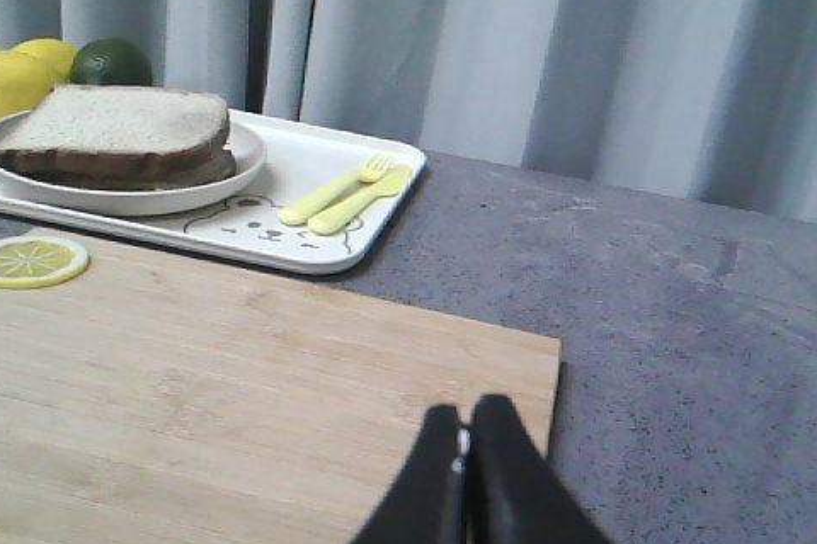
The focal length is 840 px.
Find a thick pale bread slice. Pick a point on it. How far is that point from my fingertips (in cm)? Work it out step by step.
Where the fingertips would meet: at (482, 463), depth: about 11.7 cm
Thick pale bread slice: at (109, 133), depth: about 58.0 cm
Ahead = object depth - fingertip depth = 58.0 - 11.7 = 46.3 cm
Right of the fingertips: about -24.5 cm
Down from the fingertips: about -10.1 cm
Straight-line distance = sqrt(ahead^2 + right^2 + down^2) = sqrt(46.3^2 + (-24.5)^2 + (-10.1)^2) = 53.3 cm
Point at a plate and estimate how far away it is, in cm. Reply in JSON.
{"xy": [249, 150], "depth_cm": 67.8}
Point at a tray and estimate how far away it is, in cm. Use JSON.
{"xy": [237, 228], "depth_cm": 58.4}
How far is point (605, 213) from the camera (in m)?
0.721
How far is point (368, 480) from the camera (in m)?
0.353
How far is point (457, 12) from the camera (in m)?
0.798
